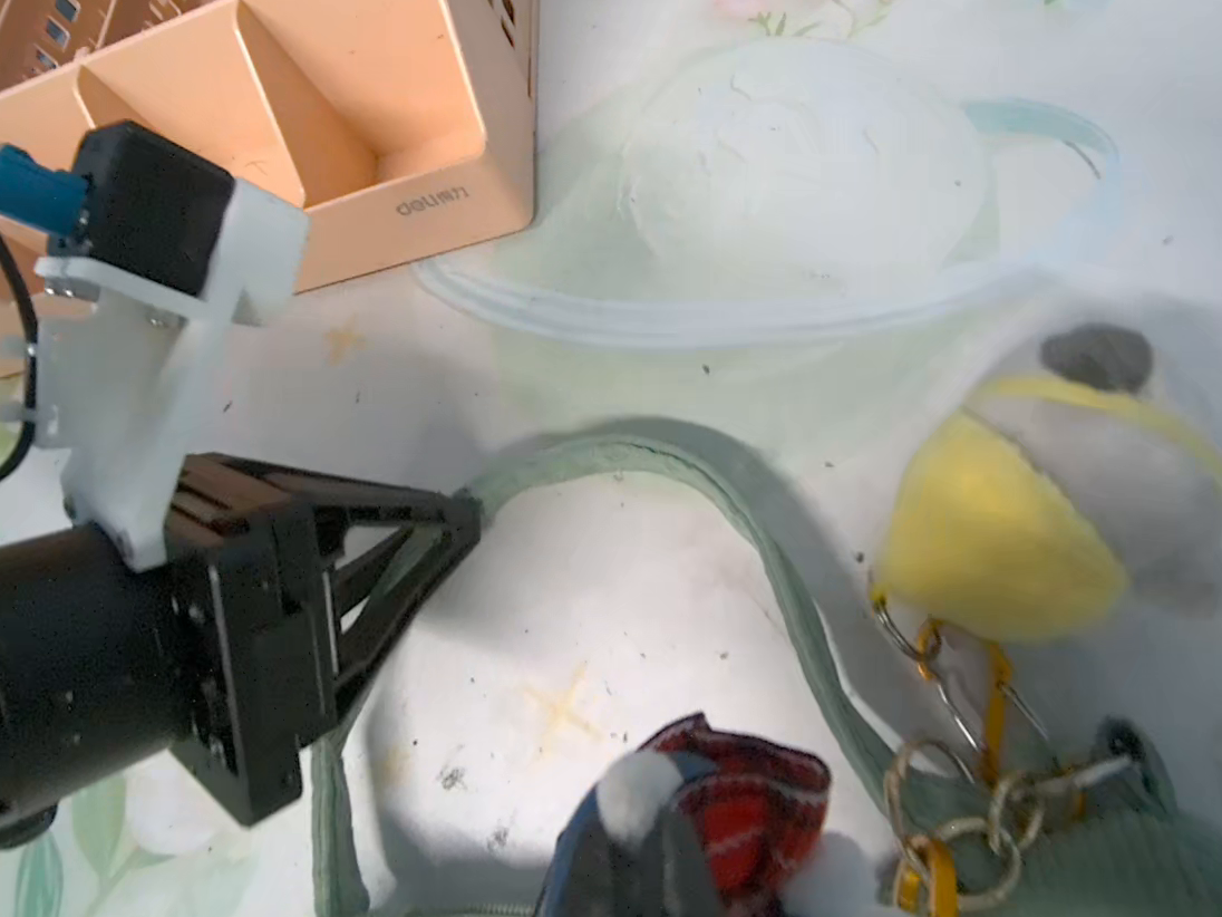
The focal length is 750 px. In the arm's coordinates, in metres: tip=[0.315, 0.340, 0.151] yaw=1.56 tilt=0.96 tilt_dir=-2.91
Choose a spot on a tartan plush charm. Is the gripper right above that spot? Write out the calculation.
Tartan plush charm: pixel (754, 804)
Where the gripper would land: (778, 835)
Gap right in the picture ≈ 0.017 m (measured parallel to the ground, though from here the point appears left of the landing spot)
Gap up in the picture ≈ 0.004 m
Picture right, in the arm's axes = (cos(yaw), sin(yaw)) = (cos(1.56), sin(1.56)) = (0.011, 1.000)
Picture up, in the arm's axes = (-sin(yaw), cos(yaw)) = (-1.000, 0.011)
Move = gap right * picture right + gap up * picture up = 0.017 * (0.011, 1.000) + 0.004 * (-1.000, 0.011) = (-0.004, 0.017) m
Target = tip + move = (0.315, 0.340) + (-0.004, 0.017) = (0.311, 0.357) m
Length of the move = sqrt((-0.004)^2 + 0.017^2) = 0.017 m
Lined up (within 0.02 m)? 0.017 < 0.02, so yes
